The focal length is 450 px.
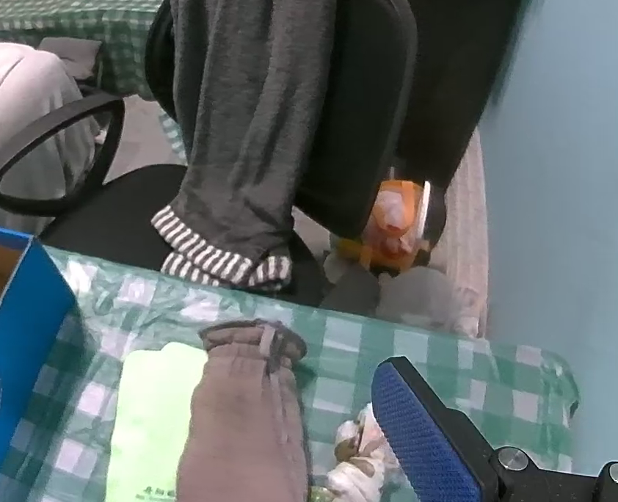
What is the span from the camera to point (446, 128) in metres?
1.085

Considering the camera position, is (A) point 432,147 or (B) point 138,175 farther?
(A) point 432,147

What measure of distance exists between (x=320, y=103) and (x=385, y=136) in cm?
11.5

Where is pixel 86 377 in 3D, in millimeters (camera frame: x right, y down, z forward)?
(-202, 122, 374)

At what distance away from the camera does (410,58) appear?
0.470 m

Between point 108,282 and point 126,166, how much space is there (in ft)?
3.683

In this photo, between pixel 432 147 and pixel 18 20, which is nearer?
pixel 432 147

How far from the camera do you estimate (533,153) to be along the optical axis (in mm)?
714

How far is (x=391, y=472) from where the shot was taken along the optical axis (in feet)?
1.210

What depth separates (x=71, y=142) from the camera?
124.1cm

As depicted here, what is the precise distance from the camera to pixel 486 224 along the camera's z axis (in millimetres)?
907

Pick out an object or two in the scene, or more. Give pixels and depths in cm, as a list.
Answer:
- black office chair (358,111): 53.8 cm
- folded grey-brown garment (241,464): 31.9 cm
- light green pouch (149,434): 35.6 cm
- dark grey garment (248,82): 60.2 cm
- patterned white cloth roll (358,486): 32.3 cm

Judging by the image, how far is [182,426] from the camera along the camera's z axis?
36.5cm

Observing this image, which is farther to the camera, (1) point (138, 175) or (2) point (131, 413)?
(1) point (138, 175)

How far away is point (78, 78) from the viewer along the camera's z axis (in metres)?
1.321

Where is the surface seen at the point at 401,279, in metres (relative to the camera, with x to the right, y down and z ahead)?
(0.180, 0.055, 0.862)

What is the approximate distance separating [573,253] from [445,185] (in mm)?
731

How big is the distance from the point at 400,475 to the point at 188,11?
63.2cm
